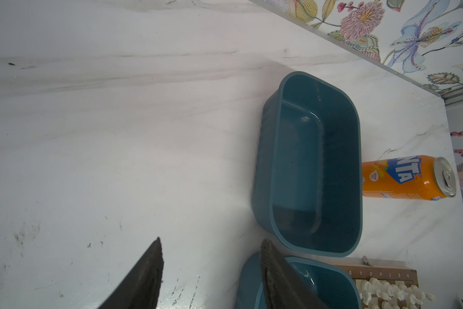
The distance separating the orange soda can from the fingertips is 0.354m.
